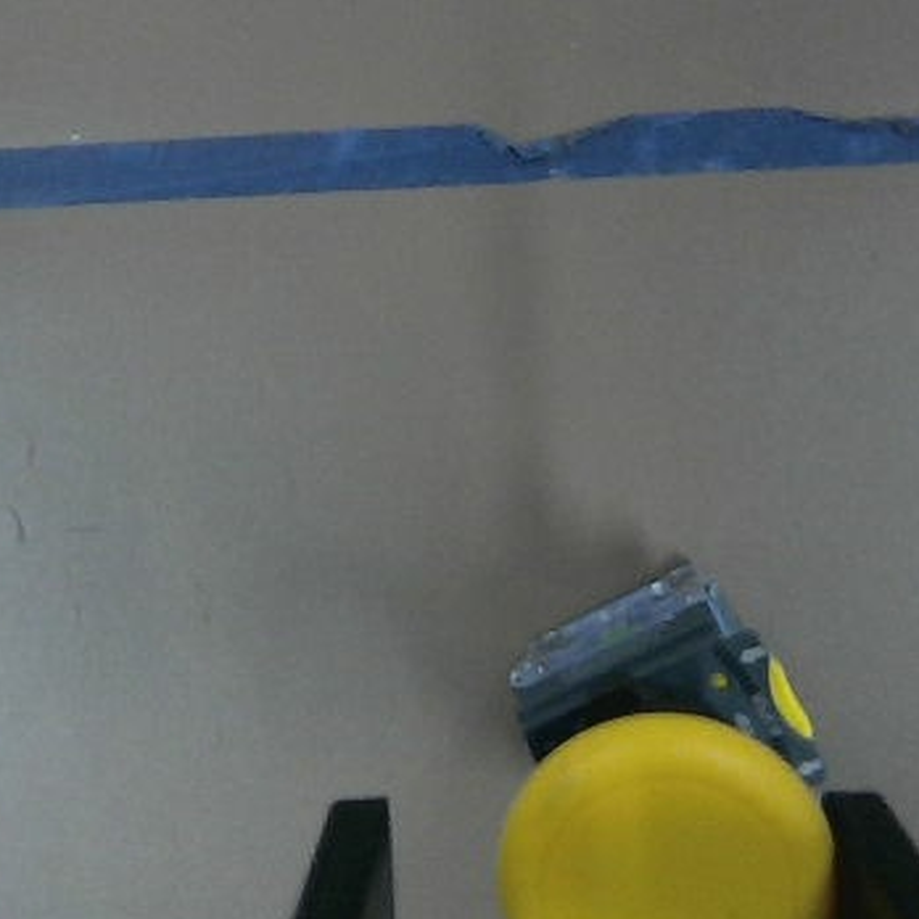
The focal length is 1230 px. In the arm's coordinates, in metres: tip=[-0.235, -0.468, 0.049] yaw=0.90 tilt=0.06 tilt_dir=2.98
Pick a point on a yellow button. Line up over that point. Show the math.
Yellow button: at (666, 872)
Going straight down, the gripper lands at: (603, 865)
Gap right in the image ≈ 0.008 m
Gap up in the image ≈ 0.003 m
Image right, in the arm's axes = (cos(yaw), sin(yaw)) = (cos(0.90), sin(0.90)) = (0.622, 0.783)
Image up, in the arm's axes = (-sin(yaw), cos(yaw)) = (-0.783, 0.622)
Move = gap right · image right + gap up · image up = 0.008 · (0.622, 0.783) + 0.003 · (-0.783, 0.622) = (0.003, 0.008) m
New position = tip + move = (-0.235, -0.468) + (0.003, 0.008) = (-0.232, -0.460) m
Distance to move = √(0.003² + 0.008²) = 0.009 m
Already lined up (within 0.02 m)? 0.009 < 0.02, so yes
